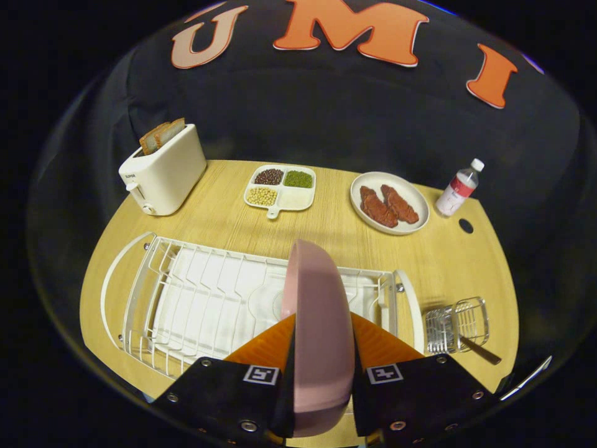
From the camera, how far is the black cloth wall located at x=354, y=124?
About 44.4 cm

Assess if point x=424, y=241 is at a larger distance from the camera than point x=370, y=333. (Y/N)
Y

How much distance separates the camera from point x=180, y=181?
About 38.3 cm

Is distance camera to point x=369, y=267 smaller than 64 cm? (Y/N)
Y

